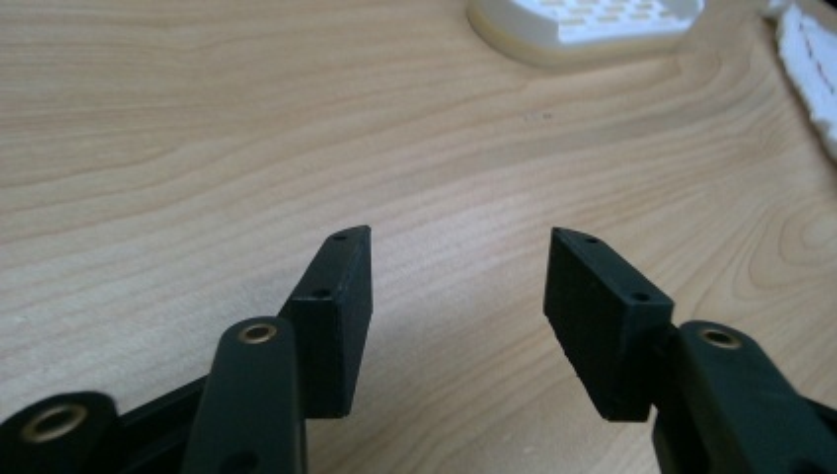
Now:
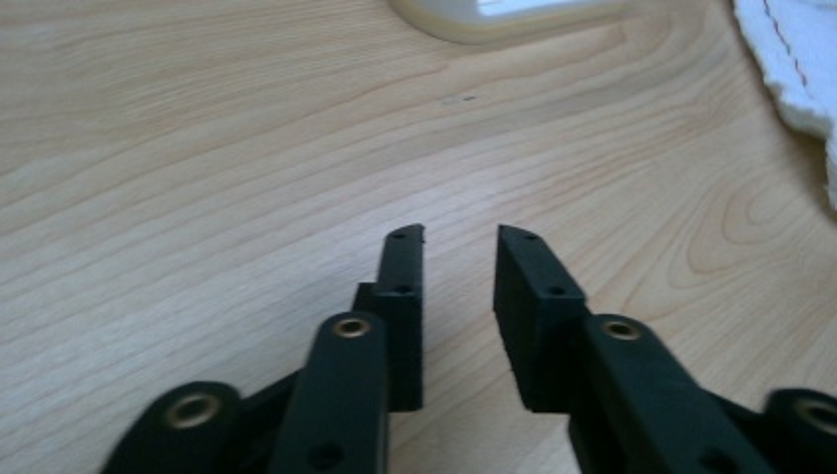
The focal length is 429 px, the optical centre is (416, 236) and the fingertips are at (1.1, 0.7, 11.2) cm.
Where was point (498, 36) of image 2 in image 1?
[568, 62]
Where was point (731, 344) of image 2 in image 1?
[794, 354]
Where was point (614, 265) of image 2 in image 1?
[683, 275]
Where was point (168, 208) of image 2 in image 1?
[299, 192]
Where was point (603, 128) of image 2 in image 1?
[666, 151]
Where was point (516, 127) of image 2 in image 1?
[589, 144]
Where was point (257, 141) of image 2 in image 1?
[369, 139]
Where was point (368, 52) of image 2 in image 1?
[457, 68]
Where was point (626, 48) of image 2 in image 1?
[682, 80]
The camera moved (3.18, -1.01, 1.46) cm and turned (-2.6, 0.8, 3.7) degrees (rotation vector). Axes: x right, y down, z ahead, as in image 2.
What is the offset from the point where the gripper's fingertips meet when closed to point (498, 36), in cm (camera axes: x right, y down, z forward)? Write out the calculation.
In image 1: (568, 62)
Lens distortion: small
With the camera's turn undone = (568, 62) rotated by (2.6, -0.8, -3.7) degrees = (552, 30)
Shift in x = 552 - 498 = 54 px
Pixels from centre = 552 - 416 = 136 px
Depth = (focal length * move right - pixels from centre * move ahead) / shift = (429 * 3.18 - 136 * 1.46) / 54 = (1364.22 - 198.56) / 54 = 1165.66 / 54 = 21.6 cm
Right of the camera = (x - centre x) * depth / focal length = (498 - 416) * 21.6 / 429 = 4.1 cm
Down from the camera = (y - centre y) * depth / focal length = (36 - 236) * 21.6 / 429 = -10.1 cm
Offset = (right, down, depth) - fingertips = (4.1, -10.1, 21.6) - (1.1, 0.7, 11.2) = (3.0, -10.8, 10.4) cm
Between the fingers? no
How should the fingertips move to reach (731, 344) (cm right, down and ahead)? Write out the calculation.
In image 1: (794, 354)
Lens distortion: small
With the camera's turn undone = (794, 354) rotated by (2.6, -0.8, -3.7) degrees = (786, 308)
Shift in x = 786 - 731 = 55 px
Pixels from centre = 786 - 416 = 370 px
Depth = (focal length * move right - pixels from centre * move ahead) / shift = (429 * 3.18 - 370 * 1.46) / 55 = (1364.22 - 540.2) / 55 = 824.02 / 55 = 15.0 cm
Right of the camera: about 11.2 cm
Down from the camera: about 3.8 cm
Offset = (right, down, depth) - fingertips = (11.2, 3.8, 15.0) - (1.1, 0.7, 11.2) = (10.1, 3.1, 3.8) cm
Between the fingers? no
